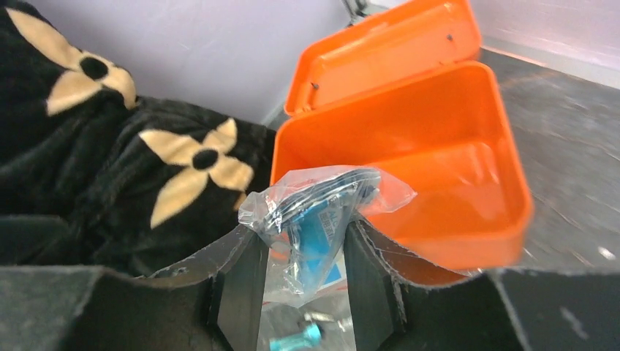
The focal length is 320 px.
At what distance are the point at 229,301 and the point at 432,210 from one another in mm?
322

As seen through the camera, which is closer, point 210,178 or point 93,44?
point 210,178

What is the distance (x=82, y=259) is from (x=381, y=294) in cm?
36.9

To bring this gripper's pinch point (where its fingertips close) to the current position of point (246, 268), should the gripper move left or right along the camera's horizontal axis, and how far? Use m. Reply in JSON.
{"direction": "left", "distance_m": 0.017}

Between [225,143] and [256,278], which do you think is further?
[225,143]

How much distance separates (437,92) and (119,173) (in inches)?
13.28

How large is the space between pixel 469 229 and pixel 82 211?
39.6 cm

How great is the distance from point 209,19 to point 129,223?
34.5cm

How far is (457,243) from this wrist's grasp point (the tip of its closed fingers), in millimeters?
133

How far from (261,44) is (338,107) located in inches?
12.40

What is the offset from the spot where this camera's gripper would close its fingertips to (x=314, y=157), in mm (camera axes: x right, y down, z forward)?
(9, -41, 253)

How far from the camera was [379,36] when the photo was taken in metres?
0.413

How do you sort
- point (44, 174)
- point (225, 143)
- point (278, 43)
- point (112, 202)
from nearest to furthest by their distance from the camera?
point (44, 174), point (112, 202), point (225, 143), point (278, 43)

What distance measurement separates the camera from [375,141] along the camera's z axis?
1.248ft

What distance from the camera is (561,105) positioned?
0.336 meters

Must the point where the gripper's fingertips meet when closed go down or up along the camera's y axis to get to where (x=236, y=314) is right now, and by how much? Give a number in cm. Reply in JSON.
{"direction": "down", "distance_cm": 1.9}

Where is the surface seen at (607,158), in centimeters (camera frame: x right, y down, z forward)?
(28.2, -1.7, 29.6)

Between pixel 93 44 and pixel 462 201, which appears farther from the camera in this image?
pixel 93 44

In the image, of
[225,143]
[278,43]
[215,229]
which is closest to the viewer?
[215,229]

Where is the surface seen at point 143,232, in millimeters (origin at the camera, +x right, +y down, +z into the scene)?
(-182, 61, 347)

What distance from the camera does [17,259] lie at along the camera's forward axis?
25.8 cm

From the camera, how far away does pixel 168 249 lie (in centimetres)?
35.5

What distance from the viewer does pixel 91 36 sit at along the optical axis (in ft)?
1.407

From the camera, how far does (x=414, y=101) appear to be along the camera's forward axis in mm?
316

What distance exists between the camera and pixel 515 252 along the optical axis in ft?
0.844

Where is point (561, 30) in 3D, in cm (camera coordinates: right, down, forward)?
(27.9, -16.2, 34.6)

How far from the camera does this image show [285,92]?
0.635m
